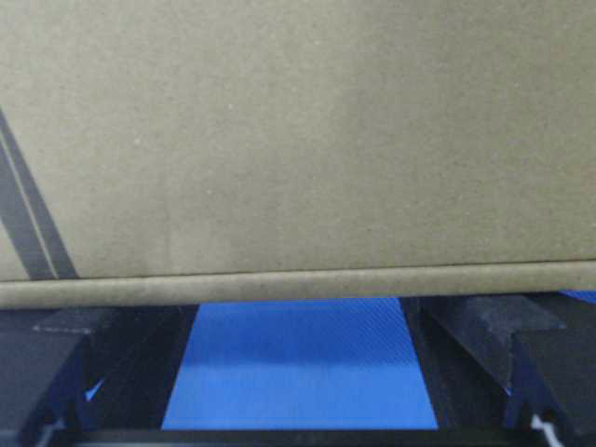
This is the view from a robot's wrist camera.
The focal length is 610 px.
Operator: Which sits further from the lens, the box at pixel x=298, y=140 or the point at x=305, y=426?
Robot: The point at x=305, y=426.
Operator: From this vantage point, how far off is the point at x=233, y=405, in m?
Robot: 0.222 meters.
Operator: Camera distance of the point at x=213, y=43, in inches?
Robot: 3.2 inches.
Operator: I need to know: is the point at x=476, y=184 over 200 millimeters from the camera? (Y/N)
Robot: N.
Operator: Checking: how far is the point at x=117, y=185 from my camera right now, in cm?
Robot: 9.2 centimeters.
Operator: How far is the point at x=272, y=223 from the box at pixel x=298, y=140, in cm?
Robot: 1.5 centimeters.
